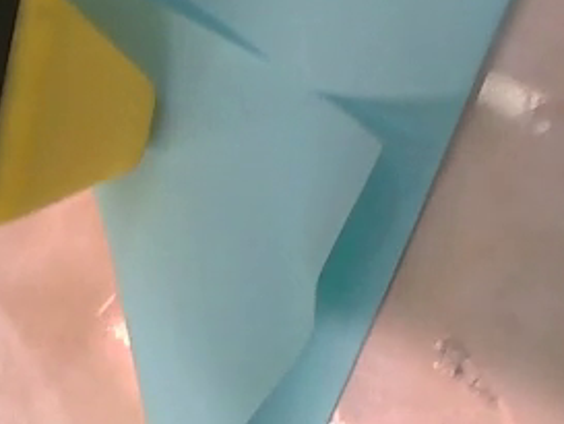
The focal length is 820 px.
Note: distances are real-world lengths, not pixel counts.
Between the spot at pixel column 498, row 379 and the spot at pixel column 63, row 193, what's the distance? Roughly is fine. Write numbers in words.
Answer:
Seven centimetres
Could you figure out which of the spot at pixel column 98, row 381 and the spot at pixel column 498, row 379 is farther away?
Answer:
The spot at pixel column 98, row 381
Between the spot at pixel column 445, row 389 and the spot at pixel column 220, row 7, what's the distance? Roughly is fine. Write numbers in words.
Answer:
Eight centimetres
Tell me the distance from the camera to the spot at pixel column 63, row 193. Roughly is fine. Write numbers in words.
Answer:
Twelve centimetres
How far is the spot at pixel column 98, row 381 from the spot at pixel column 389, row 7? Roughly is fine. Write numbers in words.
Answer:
Nine centimetres
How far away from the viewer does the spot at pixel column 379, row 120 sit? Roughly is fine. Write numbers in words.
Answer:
Thirteen centimetres
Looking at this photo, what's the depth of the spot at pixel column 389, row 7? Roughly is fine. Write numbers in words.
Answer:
Thirteen centimetres
